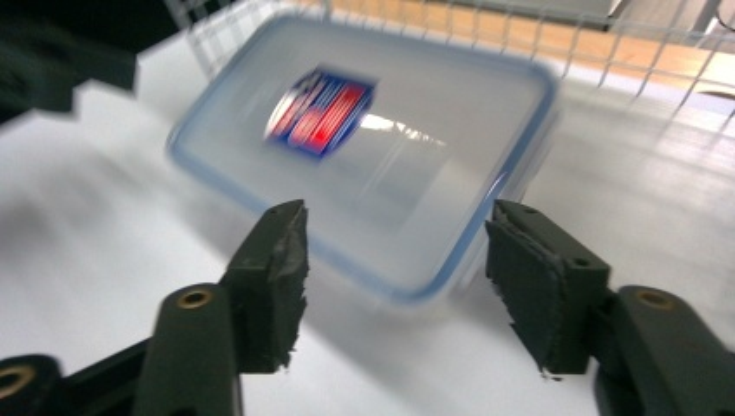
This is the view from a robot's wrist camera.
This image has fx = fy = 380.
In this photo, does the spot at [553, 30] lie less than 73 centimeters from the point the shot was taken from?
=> Yes.
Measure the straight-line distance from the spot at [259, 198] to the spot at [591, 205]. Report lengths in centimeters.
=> Approximately 18.2 centimeters.
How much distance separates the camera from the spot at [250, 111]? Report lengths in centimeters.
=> Approximately 20.9 centimeters.
